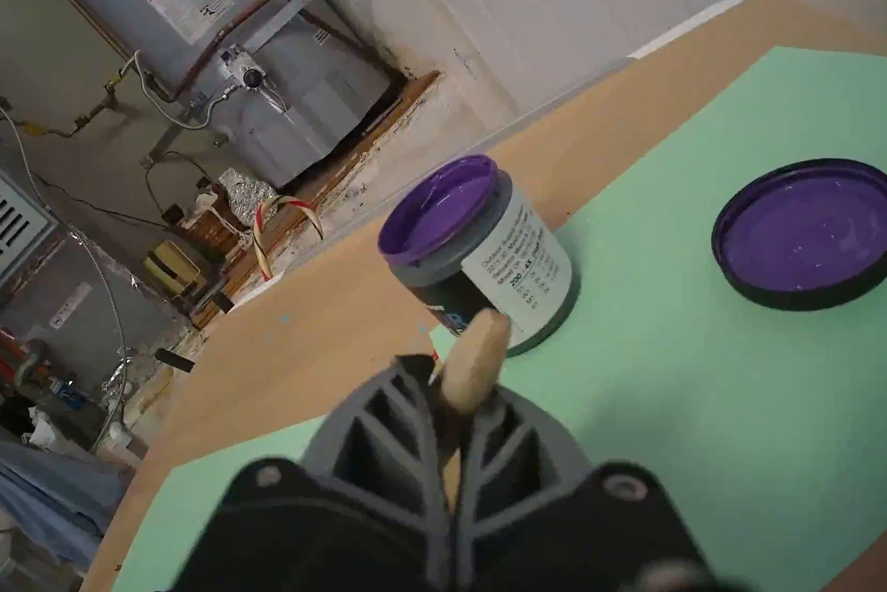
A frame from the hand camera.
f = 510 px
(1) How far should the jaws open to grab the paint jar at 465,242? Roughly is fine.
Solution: about 7 cm
